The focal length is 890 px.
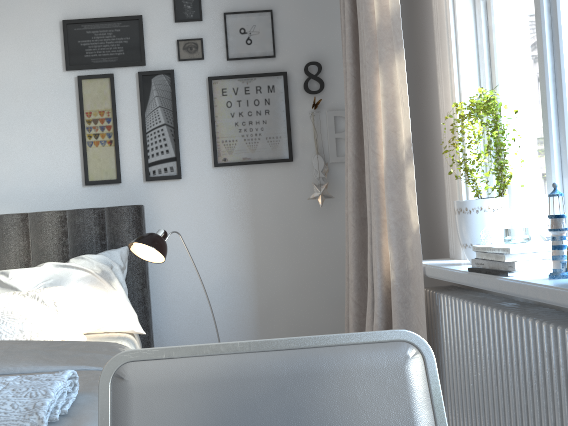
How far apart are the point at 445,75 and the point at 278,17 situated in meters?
1.13

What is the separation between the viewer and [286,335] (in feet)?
13.5

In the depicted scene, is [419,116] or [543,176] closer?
[543,176]

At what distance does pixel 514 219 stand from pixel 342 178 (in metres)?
1.63

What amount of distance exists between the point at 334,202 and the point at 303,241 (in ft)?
0.76

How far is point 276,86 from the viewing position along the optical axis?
4107 millimetres

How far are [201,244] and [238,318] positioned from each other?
1.25 feet

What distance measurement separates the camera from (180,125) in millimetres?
4065

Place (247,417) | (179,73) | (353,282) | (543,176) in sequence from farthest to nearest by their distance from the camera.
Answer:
(179,73) → (353,282) → (543,176) → (247,417)

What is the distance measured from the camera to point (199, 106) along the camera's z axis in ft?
13.4

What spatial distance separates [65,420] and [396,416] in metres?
1.08

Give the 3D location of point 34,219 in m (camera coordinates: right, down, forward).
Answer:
(-1.10, 0.03, 3.83)

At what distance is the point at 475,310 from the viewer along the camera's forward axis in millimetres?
2706

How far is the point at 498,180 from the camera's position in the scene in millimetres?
2854

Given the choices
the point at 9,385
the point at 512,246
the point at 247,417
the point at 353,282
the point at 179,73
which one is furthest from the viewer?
the point at 179,73

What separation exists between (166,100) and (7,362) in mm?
1772

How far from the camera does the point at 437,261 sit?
320 cm

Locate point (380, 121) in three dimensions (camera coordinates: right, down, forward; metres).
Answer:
(0.35, -0.33, 3.26)

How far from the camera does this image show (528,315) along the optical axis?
2.33 m

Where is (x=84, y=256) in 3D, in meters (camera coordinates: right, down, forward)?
(-0.85, 0.19, 3.74)

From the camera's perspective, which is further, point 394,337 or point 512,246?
point 512,246

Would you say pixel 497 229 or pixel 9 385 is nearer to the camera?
pixel 9 385

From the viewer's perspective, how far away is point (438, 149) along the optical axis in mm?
3480
